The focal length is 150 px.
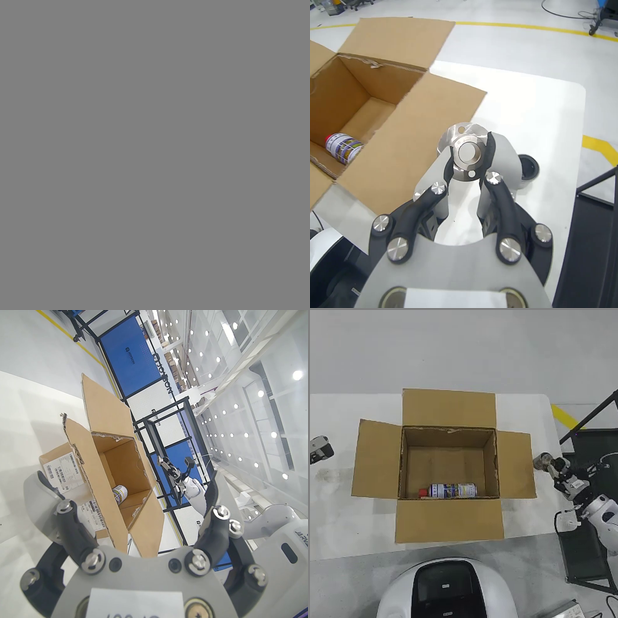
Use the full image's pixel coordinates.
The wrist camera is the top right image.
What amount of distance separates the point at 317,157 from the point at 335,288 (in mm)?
653

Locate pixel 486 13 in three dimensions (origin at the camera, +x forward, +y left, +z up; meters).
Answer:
(1.991, -0.332, 2.088)

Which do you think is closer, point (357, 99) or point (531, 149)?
point (531, 149)

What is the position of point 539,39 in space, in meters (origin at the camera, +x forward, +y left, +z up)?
(1.567, -0.864, 1.313)

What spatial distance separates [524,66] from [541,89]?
1.26m

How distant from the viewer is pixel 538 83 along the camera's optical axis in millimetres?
423

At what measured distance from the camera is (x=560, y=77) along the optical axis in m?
1.29

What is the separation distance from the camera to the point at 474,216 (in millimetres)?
304

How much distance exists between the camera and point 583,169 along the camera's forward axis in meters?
0.95

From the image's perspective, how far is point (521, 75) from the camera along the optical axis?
446mm

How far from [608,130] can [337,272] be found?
178.4cm

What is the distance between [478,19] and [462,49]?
30.61 inches

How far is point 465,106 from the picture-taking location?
0.22 m

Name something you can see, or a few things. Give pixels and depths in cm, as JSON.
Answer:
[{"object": "silver metal flange", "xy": [469, 152], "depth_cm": 12.5}]

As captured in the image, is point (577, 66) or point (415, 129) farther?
point (577, 66)

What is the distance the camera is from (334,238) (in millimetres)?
570

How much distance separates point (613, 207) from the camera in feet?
2.46

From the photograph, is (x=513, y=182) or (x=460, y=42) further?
(x=460, y=42)
